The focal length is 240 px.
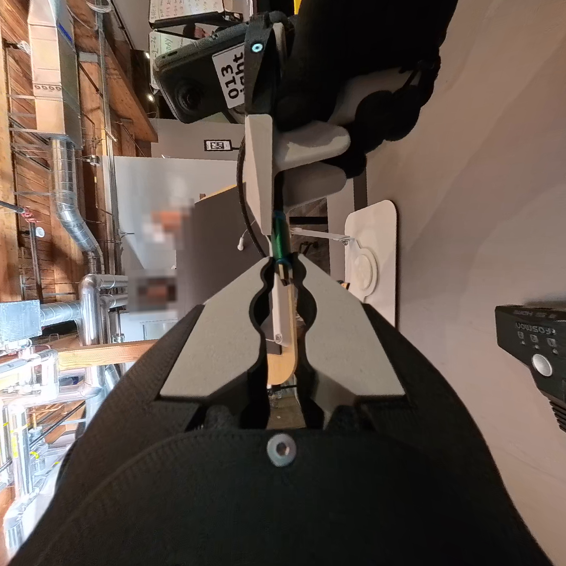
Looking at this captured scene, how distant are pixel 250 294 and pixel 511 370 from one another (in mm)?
252

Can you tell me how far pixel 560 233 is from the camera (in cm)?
17.4

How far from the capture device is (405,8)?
0.127 m

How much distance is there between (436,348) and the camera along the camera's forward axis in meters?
0.290

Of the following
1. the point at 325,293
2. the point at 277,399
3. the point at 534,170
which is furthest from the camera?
the point at 277,399

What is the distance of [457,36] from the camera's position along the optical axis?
241mm

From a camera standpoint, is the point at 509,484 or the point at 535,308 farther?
the point at 509,484

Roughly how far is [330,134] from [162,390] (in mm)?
147

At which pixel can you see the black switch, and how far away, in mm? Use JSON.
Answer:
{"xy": [534, 346], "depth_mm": 162}

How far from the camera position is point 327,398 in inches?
2.68

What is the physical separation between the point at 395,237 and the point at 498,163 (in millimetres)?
144

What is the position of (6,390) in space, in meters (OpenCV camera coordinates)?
(-2.490, 0.978, 2.183)

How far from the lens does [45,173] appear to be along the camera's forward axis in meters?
3.396

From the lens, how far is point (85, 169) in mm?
3666

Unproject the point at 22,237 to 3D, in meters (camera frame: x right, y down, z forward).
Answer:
(-3.159, -0.548, 2.939)

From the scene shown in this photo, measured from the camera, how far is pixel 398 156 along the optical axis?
0.335m

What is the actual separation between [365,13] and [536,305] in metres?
0.234

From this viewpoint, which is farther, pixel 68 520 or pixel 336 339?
pixel 336 339
